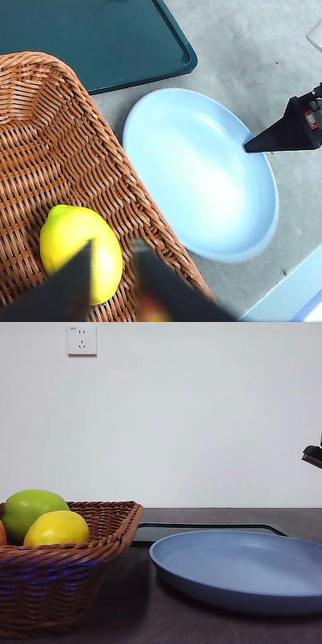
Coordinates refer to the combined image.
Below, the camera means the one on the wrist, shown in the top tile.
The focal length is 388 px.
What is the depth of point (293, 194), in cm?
50.3
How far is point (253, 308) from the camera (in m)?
0.40
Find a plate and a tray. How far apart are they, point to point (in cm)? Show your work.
Plate: pixel (203, 179), depth ~ 44.4 cm
Tray: pixel (79, 25), depth ~ 46.4 cm
Gap in the image plane ~ 23.3 cm
Depth gap = 46.4 - 44.4 = 2.0 cm
Straight-line distance = sqrt(gap in the image plane**2 + depth gap**2) = sqrt(23.3**2 + 2.0**2) = 23.4 cm
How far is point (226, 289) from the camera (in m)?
0.39
